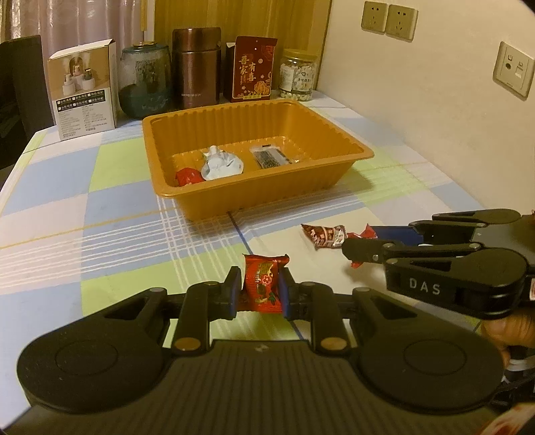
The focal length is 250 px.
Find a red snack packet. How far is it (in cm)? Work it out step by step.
Location: (264, 268)
Edges: (265, 313), (266, 256)
Size in the image = sqrt((266 - 265)^2 + (313 - 256)^2) = 57 px
Real size ≈ 3.5 cm
Distance from the camera = focal length * real size / size in the image = 250 * 3.5 / 57 = 15.4 cm
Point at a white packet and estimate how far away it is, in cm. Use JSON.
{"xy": [221, 164], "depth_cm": 30.1}
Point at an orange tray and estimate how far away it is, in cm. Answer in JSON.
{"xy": [255, 188], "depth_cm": 26.3}
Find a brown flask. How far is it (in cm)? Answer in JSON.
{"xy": [196, 67], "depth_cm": 46.0}
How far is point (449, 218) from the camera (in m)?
0.162
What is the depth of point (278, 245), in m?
0.259
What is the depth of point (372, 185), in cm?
36.0
